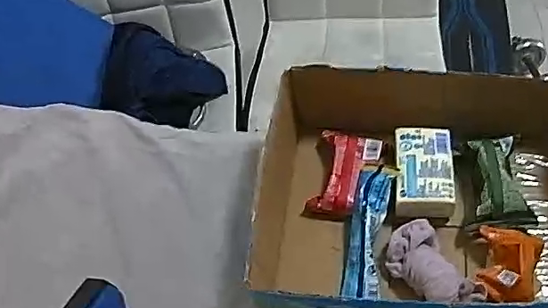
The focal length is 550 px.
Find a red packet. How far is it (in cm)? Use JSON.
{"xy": [344, 174], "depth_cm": 56.5}
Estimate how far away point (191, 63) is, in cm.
106.1
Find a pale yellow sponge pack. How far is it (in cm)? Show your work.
Pixel: (424, 172)
Edges: (425, 128), (426, 217)
Size in the image = √((426 − 425)² + (217 − 128)²) = 89 px
Actual size ≈ 9.5 cm
Distance = focal length × actual size / size in the image = 550 × 9.5 / 89 = 58.7 cm
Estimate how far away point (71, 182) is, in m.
0.597
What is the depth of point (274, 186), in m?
0.533
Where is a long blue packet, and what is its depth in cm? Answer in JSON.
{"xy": [364, 232], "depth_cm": 52.4}
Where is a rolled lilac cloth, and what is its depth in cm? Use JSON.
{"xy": [426, 261], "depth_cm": 49.3}
